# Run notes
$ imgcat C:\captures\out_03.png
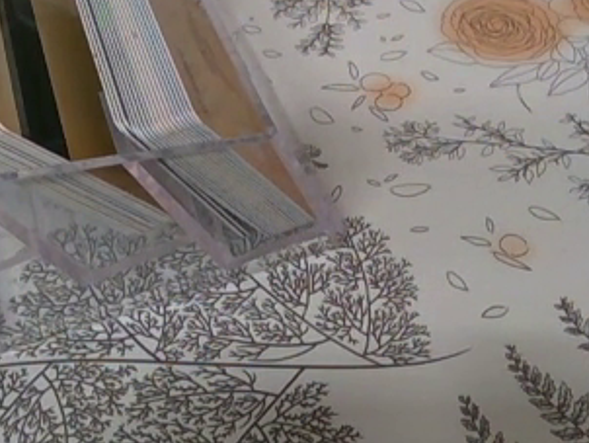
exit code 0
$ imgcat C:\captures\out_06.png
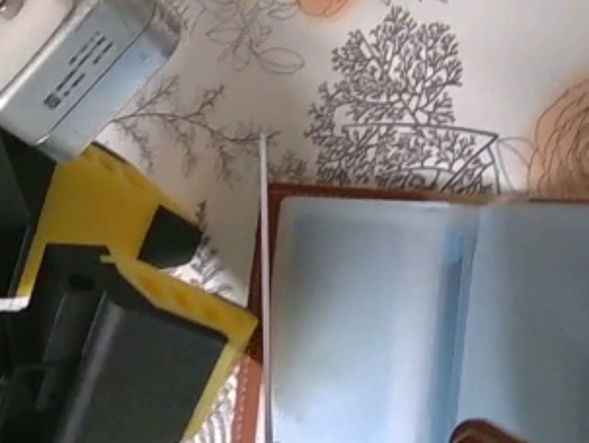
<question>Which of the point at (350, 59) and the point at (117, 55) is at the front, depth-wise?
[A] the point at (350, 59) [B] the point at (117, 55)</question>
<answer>[B] the point at (117, 55)</answer>
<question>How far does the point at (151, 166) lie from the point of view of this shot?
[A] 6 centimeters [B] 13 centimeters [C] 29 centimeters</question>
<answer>[C] 29 centimeters</answer>
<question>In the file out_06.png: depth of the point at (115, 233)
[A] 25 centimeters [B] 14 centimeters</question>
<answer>[A] 25 centimeters</answer>
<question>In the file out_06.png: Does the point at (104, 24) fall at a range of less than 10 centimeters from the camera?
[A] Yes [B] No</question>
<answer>[B] No</answer>
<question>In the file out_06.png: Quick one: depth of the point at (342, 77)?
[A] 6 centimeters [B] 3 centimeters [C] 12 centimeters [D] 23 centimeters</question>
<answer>[D] 23 centimeters</answer>
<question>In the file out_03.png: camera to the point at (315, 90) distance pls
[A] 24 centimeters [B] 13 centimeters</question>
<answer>[A] 24 centimeters</answer>
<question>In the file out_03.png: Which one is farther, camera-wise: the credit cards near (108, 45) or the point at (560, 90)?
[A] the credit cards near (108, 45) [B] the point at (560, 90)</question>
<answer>[B] the point at (560, 90)</answer>
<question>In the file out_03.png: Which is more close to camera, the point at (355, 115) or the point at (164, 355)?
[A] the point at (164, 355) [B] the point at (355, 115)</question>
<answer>[A] the point at (164, 355)</answer>
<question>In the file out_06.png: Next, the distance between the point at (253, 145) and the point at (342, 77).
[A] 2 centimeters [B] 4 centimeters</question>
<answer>[B] 4 centimeters</answer>
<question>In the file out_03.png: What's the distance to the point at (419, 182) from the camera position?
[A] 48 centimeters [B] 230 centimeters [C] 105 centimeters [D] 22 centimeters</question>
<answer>[D] 22 centimeters</answer>
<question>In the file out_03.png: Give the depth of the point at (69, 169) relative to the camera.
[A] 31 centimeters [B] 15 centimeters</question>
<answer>[B] 15 centimeters</answer>
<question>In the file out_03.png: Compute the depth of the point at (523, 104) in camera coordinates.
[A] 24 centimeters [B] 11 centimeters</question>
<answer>[A] 24 centimeters</answer>
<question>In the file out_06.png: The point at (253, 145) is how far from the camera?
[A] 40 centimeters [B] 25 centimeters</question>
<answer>[B] 25 centimeters</answer>
